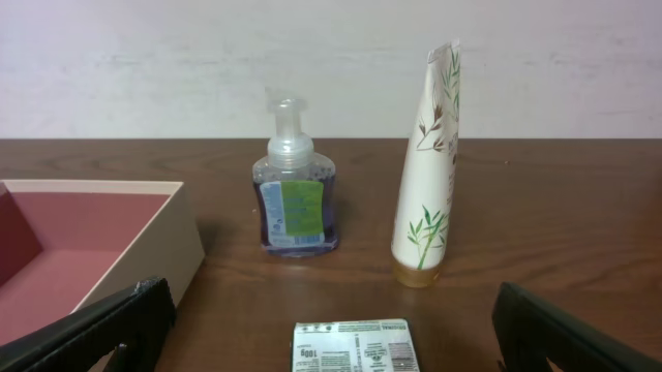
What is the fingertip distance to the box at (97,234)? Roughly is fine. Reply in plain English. Distance from the claw tips to the box at (97,234) is estimated at 36 cm.
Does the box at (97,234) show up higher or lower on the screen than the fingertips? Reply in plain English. In the camera image, the box at (97,234) appears higher than the fingertips.
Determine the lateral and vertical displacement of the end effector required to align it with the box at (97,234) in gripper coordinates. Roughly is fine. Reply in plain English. The alignment correction needed for the box at (97,234) in the gripper frame is 25 cm left and 12 cm down.
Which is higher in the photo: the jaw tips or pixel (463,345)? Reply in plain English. The jaw tips are higher in the photo.
